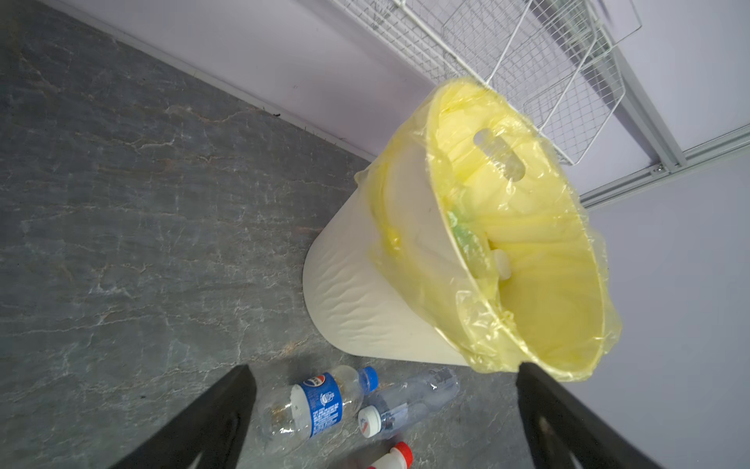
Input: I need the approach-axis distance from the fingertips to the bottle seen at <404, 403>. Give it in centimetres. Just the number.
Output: 17.2
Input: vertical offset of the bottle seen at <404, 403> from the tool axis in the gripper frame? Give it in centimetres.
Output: 28.6 down
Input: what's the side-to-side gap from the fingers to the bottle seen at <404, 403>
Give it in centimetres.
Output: 3.9 right
